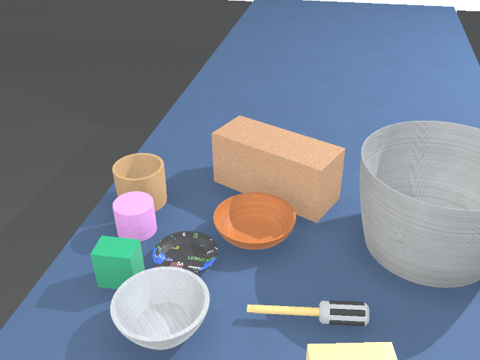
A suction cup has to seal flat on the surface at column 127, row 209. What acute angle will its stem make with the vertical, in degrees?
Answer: ~0°
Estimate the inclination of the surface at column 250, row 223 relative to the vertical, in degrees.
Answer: ~89°
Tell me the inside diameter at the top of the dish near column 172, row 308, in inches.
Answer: ~3.8 in
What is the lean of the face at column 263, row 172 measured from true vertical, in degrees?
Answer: ~0°
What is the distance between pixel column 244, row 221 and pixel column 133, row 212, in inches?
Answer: ~6.1 in
